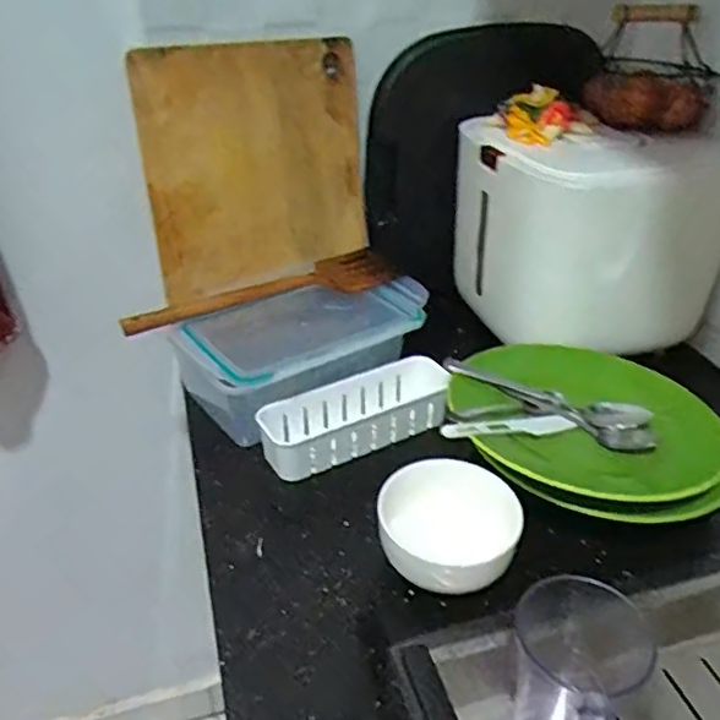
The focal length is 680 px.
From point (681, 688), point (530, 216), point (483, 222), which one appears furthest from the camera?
point (483, 222)

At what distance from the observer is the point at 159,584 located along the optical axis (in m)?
1.211

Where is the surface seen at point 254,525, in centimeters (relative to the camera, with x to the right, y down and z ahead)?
(-9.5, 14.8, 61.1)

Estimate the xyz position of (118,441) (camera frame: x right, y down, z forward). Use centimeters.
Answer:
(-36.1, 12.1, 101.9)

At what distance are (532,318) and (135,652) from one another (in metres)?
0.943

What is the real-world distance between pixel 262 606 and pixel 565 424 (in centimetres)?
31.0

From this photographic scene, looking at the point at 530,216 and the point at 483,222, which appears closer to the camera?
the point at 530,216

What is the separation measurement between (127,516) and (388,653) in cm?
72.1

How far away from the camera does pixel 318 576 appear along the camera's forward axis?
22.26 inches

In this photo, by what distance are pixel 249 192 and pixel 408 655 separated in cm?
52.0

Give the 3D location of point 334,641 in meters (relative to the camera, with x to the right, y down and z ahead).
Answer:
(-0.019, 0.214, 0.520)

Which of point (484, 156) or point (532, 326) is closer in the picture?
point (484, 156)

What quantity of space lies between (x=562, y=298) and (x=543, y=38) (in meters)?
0.279

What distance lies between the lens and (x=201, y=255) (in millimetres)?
780

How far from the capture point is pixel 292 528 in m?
0.611

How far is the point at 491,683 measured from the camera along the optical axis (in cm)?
52.9

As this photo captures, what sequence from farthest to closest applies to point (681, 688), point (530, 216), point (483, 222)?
point (483, 222), point (530, 216), point (681, 688)

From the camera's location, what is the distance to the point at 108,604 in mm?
1163

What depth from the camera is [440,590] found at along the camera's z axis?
0.542 meters

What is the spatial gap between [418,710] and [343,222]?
0.551 meters

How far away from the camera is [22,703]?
116.3 cm

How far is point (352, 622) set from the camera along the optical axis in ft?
1.747

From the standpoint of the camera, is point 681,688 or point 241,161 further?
point 241,161
